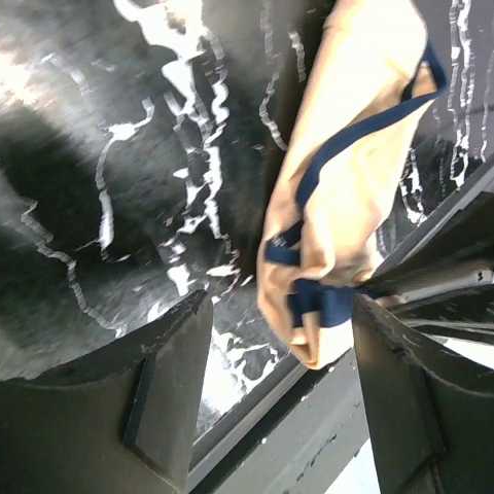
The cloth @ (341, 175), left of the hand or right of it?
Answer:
right
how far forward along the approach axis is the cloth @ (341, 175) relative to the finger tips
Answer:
Roughly 6.8 cm ahead of the tips.
